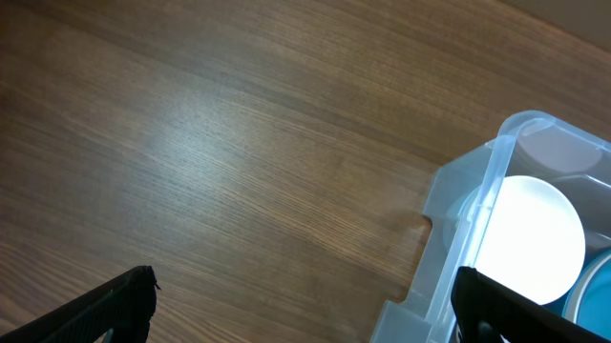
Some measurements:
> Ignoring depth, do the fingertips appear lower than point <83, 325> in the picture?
no
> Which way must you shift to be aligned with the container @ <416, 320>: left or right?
right
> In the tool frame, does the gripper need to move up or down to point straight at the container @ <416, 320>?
down
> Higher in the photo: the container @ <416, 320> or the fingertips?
the fingertips
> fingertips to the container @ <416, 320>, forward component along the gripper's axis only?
about 9.4 cm
